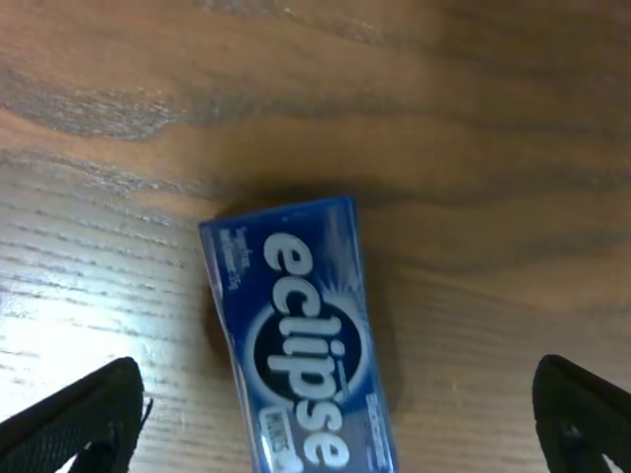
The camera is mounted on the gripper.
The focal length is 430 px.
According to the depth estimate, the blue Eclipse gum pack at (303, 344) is 10.6 cm from the camera.
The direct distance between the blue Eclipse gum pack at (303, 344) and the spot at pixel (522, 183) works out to 8.4 cm.
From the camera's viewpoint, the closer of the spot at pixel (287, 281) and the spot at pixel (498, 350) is the spot at pixel (287, 281).
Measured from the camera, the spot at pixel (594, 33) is 12.7 cm away.
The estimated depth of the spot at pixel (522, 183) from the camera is 13.0 cm.
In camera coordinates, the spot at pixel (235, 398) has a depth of 12.8 cm.
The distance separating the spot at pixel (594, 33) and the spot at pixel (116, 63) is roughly 14.1 cm.
